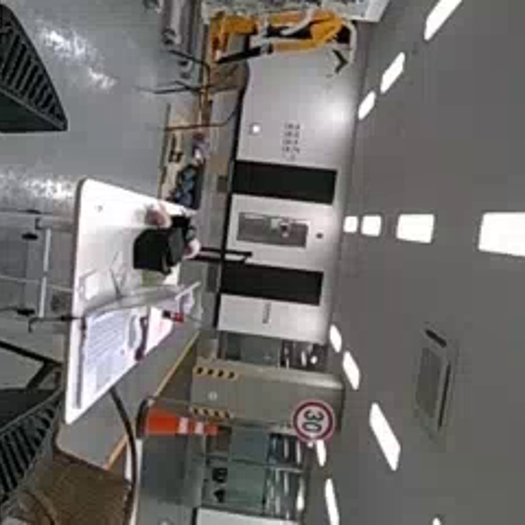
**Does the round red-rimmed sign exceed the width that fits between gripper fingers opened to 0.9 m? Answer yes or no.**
no

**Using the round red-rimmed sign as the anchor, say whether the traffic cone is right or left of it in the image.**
left

